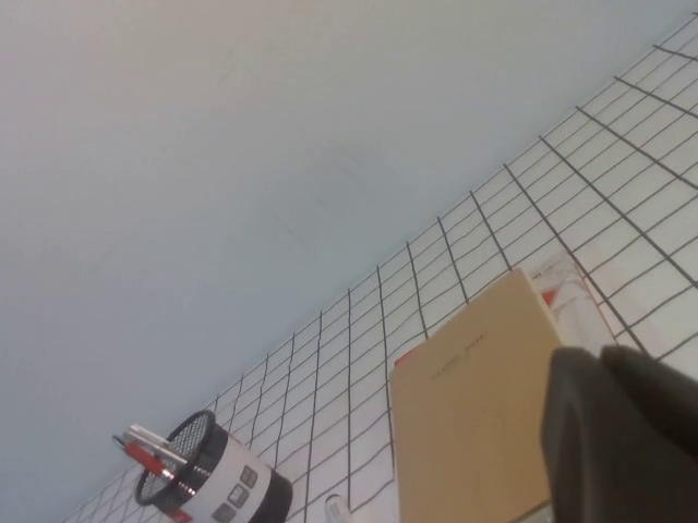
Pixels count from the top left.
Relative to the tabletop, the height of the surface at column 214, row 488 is 71 millimetres.
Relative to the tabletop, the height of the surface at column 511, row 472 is 27 millimetres.
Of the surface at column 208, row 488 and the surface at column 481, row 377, the surface at column 208, row 488 is higher.
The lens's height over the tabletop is 283 millimetres.
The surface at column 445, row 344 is 28 millimetres above the tabletop.
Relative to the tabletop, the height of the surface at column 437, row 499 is 23 millimetres.
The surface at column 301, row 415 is 0 millimetres above the tabletop.
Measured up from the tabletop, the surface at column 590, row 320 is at 18 millimetres.
